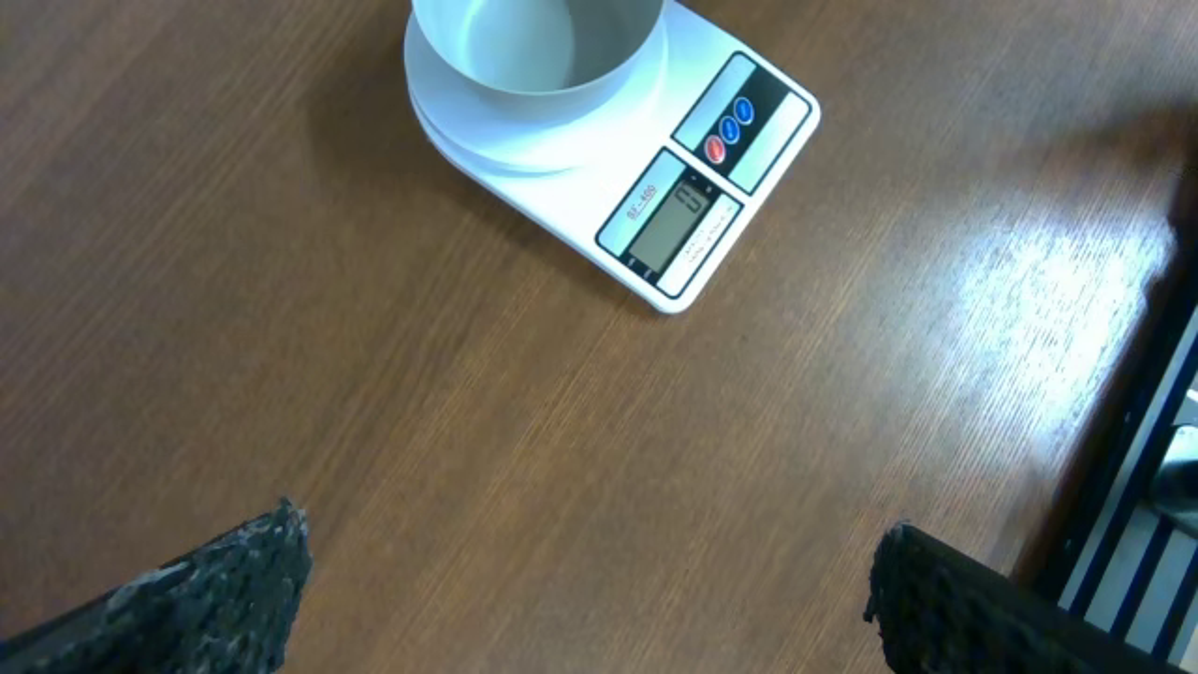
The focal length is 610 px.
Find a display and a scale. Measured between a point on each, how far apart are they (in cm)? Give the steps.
Display: at (676, 218), depth ≈ 32.9 cm
Scale: at (642, 176), depth ≈ 32.9 cm
Gap in the image plane ≈ 2.9 cm
Depth gap = 32.9 - 32.9 = 0.0 cm
Distance = √(gap in the image plane² + depth gap²) = √(2.9² + 0.0²) = 2.9 cm
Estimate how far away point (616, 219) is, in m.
0.326
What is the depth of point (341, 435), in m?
0.327
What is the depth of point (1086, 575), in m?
0.296
